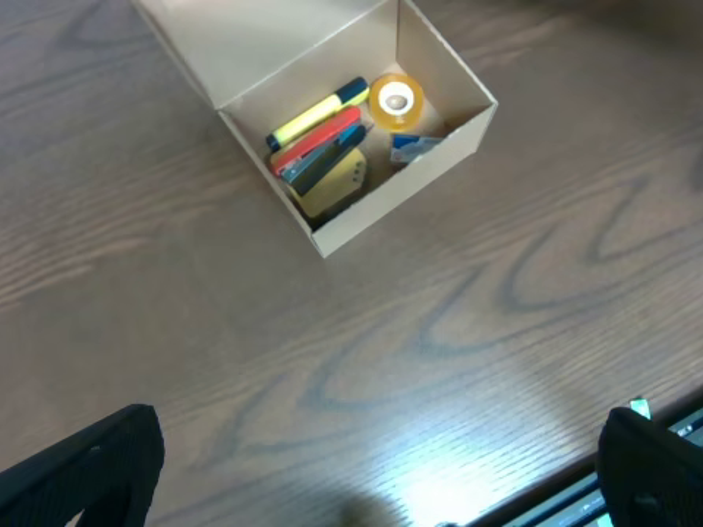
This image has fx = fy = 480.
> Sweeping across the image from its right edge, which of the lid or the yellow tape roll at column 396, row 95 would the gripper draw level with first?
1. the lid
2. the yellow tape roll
2
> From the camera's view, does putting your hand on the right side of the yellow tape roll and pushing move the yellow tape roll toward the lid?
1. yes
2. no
1
